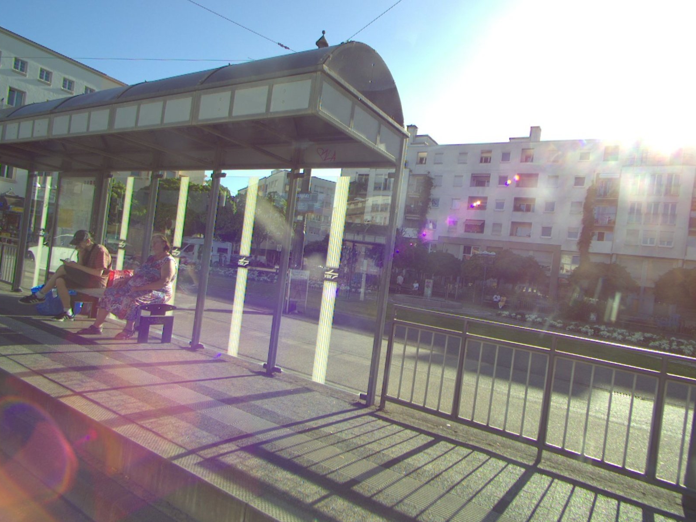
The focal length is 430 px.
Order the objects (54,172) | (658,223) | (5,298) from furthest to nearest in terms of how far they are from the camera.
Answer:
(658,223) → (54,172) → (5,298)

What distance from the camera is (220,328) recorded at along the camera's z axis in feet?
25.7

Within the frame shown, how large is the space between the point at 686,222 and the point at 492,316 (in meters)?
34.8

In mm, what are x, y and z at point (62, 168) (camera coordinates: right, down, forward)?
(-4885, -1523, 7614)

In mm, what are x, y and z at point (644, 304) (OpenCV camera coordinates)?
(31483, 4448, 44135)

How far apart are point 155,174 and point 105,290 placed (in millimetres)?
1766

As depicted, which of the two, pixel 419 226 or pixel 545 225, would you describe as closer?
pixel 545 225

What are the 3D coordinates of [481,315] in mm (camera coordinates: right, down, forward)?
(6033, 2351, 19064)

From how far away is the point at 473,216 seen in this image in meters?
52.9

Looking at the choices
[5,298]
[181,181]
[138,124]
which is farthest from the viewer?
[5,298]

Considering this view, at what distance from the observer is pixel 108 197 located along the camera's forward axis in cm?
701

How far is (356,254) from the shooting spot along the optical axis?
131ft

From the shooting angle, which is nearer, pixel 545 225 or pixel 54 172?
pixel 54 172

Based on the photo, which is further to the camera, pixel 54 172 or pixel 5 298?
pixel 54 172

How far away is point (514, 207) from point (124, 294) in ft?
168

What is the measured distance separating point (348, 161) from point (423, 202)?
174 feet

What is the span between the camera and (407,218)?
57.5m

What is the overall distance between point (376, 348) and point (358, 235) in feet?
86.8

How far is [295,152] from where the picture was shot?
4.77 meters

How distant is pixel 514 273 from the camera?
43371 mm

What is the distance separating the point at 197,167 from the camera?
5795mm

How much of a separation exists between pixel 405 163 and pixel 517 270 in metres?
34.5

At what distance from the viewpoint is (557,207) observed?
4778cm
